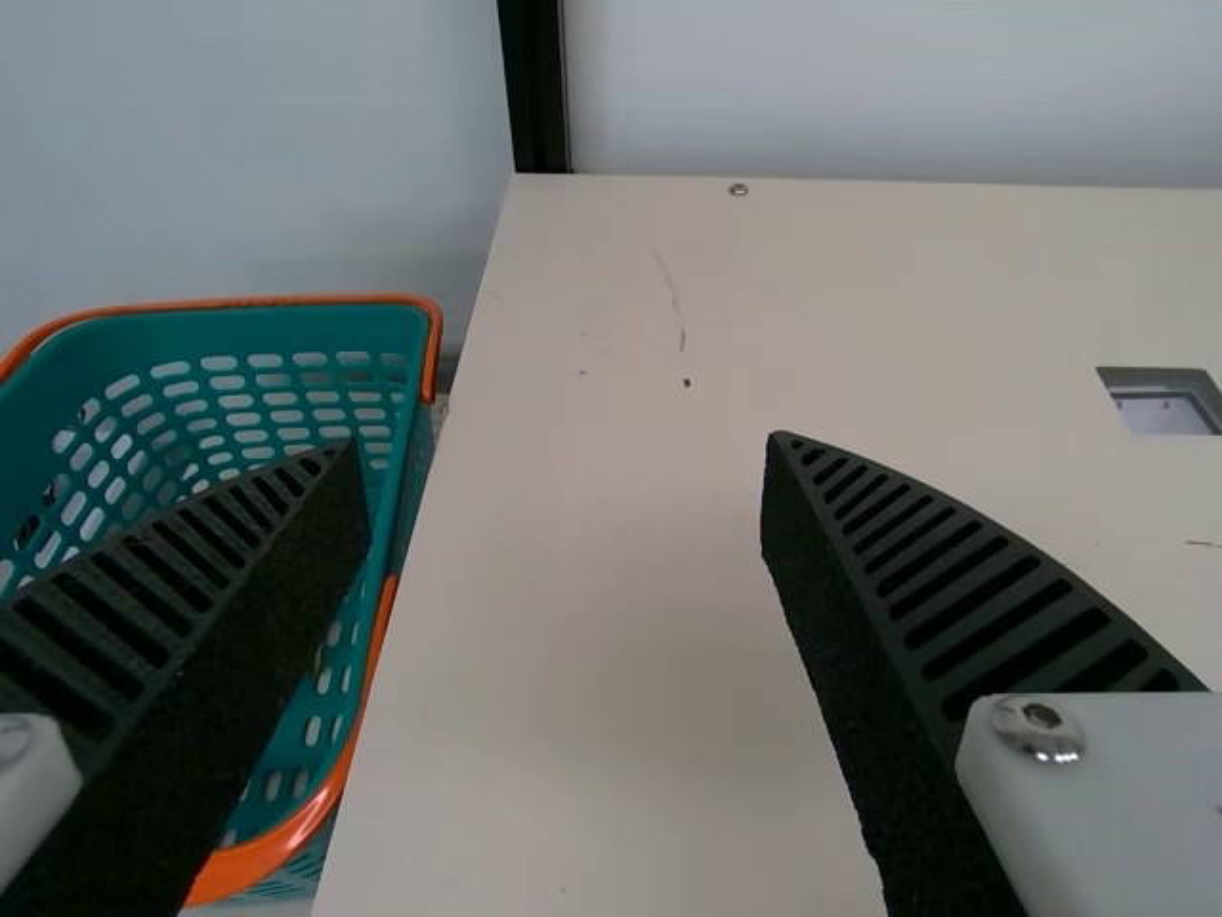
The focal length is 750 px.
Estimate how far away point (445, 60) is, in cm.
54.4
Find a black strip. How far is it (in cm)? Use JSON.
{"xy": [541, 81], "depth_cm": 50.8}
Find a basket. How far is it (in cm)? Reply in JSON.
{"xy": [138, 405], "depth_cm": 56.1}
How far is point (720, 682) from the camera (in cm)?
29.5
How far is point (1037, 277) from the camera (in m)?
0.46
